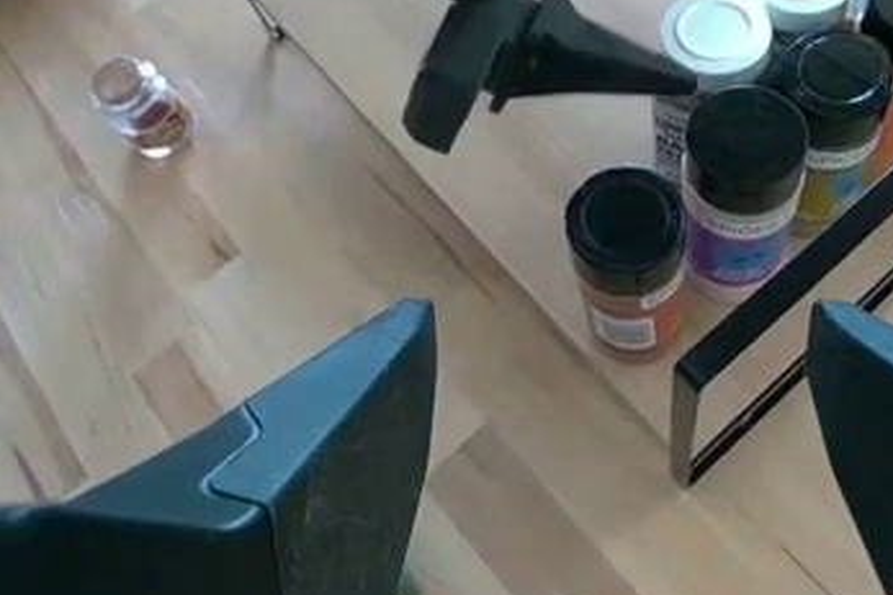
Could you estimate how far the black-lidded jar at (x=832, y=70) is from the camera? 324 mm
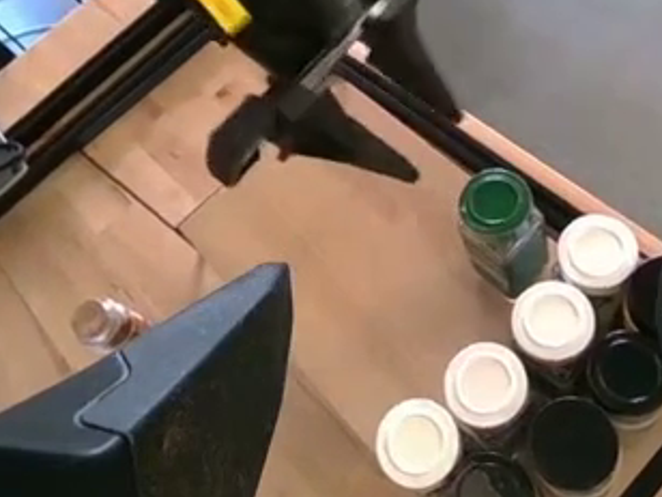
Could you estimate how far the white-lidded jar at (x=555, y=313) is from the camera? 380 mm
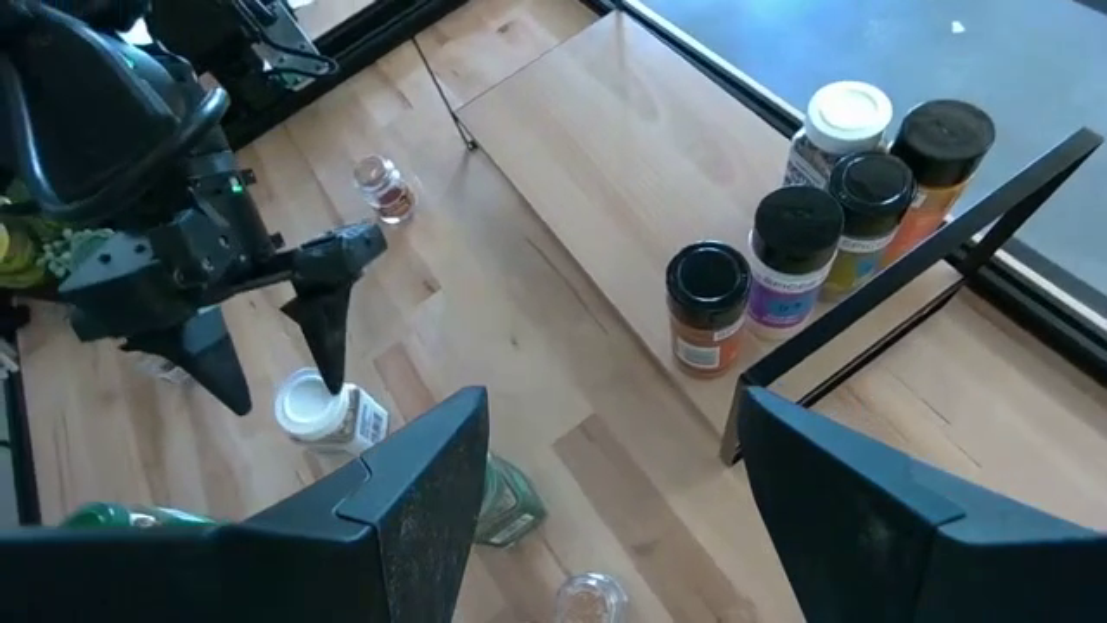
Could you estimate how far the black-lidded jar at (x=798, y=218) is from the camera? 293 mm
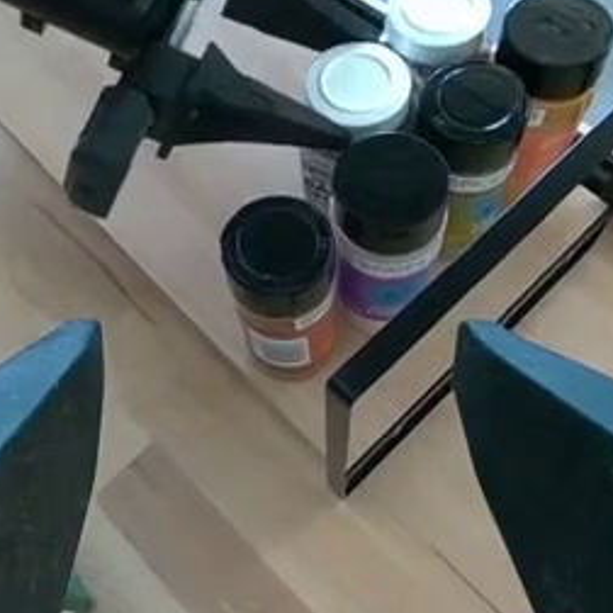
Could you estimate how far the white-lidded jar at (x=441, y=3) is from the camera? 347 mm
